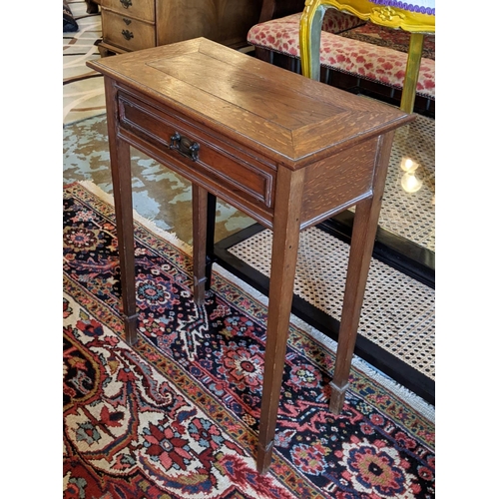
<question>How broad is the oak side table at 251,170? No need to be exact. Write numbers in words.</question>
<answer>fifty-five centimetres</answer>
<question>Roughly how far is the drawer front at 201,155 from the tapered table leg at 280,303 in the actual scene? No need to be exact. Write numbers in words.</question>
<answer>thirty-one centimetres</answer>
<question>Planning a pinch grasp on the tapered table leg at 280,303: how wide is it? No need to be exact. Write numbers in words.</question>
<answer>four centimetres</answer>
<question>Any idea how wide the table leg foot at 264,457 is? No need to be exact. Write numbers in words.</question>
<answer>three centimetres</answer>
